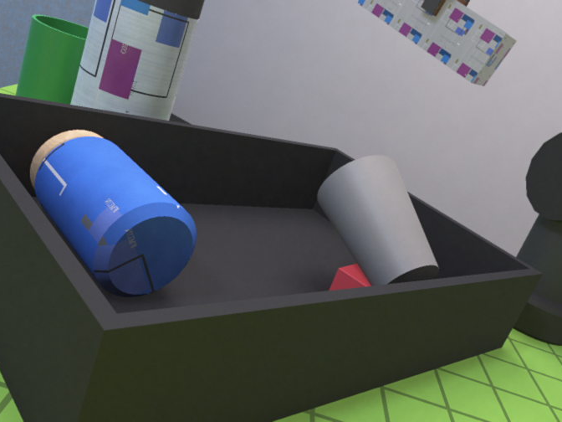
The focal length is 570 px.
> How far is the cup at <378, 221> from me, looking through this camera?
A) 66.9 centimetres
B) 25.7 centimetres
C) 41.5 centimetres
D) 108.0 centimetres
C
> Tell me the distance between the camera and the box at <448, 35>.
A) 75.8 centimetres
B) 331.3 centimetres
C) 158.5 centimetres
A
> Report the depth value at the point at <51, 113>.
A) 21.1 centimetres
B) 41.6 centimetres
B
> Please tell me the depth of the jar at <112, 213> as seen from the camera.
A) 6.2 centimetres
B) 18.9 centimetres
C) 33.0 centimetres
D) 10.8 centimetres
C
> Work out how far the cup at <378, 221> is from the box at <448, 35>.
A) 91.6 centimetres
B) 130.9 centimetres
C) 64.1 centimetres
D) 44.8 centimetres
D
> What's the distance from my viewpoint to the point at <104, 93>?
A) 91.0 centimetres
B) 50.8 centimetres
B
